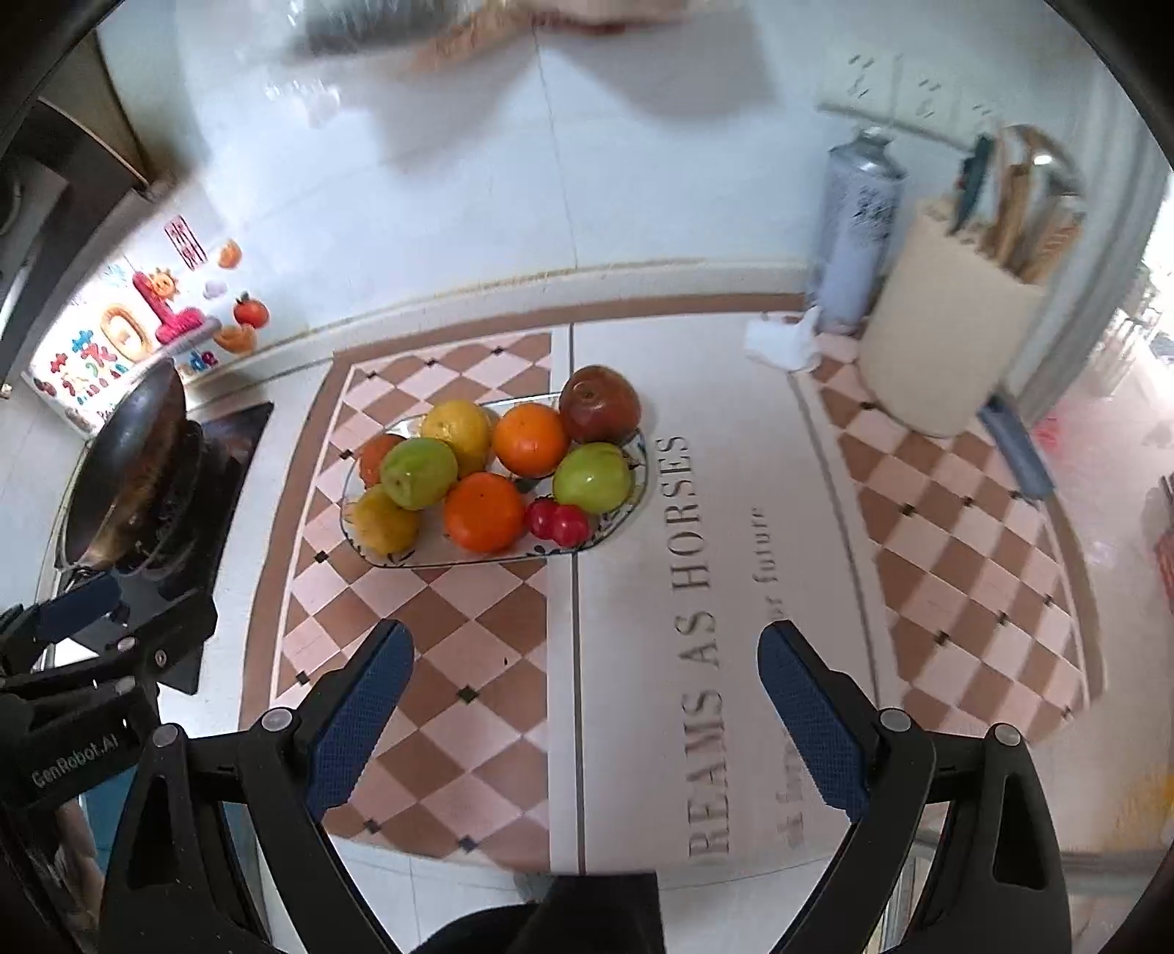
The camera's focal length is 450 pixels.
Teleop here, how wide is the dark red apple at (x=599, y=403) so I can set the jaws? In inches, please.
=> 2.5 in
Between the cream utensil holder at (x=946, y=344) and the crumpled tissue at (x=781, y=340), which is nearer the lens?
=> The cream utensil holder
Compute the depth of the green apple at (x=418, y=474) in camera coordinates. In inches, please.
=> 12.6 in
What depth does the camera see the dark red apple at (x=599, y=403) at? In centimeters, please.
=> 34.0 cm
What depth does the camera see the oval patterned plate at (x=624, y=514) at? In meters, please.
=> 0.345 m
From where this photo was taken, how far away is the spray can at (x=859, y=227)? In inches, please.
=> 13.0 in
